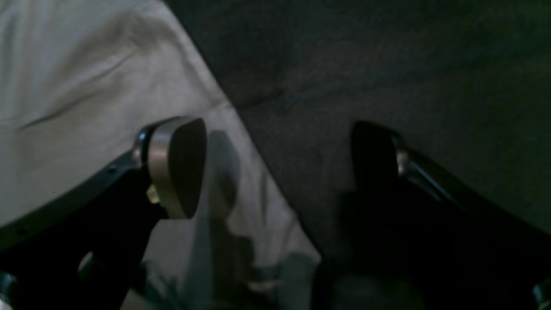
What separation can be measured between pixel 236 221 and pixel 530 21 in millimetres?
176

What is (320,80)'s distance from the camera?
5.02 inches

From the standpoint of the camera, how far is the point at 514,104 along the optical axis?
0.355 ft

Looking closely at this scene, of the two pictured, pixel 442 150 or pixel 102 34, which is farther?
pixel 102 34

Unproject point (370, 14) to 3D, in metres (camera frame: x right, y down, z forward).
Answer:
(0.050, -0.074, 0.123)

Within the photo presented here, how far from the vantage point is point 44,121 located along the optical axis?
0.544ft

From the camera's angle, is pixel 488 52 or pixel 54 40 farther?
pixel 54 40

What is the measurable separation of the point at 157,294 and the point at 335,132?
142mm

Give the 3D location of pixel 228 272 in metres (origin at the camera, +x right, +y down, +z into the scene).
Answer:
(-0.027, 0.066, 0.133)

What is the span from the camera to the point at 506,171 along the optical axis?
108 mm

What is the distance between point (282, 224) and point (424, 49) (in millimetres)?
115

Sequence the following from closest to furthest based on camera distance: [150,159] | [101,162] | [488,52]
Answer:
1. [150,159]
2. [488,52]
3. [101,162]

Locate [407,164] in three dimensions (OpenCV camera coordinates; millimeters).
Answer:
(38, 3, 68)

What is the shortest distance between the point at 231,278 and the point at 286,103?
0.10 m

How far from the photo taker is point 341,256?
12.2 cm

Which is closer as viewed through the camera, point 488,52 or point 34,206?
point 488,52

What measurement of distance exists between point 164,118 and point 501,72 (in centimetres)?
18.0

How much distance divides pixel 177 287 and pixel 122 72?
0.14m

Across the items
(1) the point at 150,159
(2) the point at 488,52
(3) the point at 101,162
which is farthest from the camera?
(3) the point at 101,162

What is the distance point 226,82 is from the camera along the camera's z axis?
139 millimetres

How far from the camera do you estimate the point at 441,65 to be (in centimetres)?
11.6

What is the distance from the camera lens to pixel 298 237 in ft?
0.41

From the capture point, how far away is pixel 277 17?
0.13 meters
